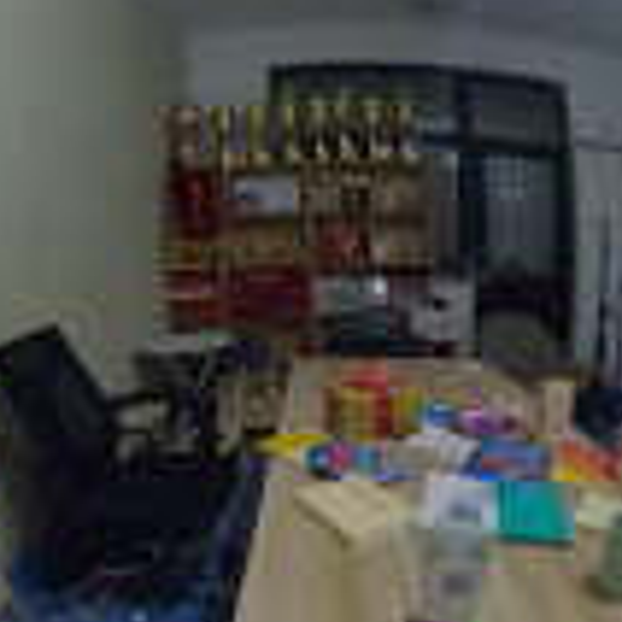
Of the two, point (132, 355) and point (472, 155), which one is farther back? Answer in a sentence.
That's point (472, 155).

So how far away from us is point (331, 14) in this picture, in m? Answer in a sentence.
I'd say 3.42 m.

Estimate how far point (355, 196) lies from point (49, 126) in the physical scene. Measure in m. Tell me briefly.
Roughly 2.18 m.

I'd like to know how much farther point (454, 96) is than point (49, 126) from where the camera is. Measure in m. Tell me briefly.
Approximately 1.69 m.

What distance is point (495, 196) from the camera at, in m? Answer in a sentence.
It's about 3.80 m away.

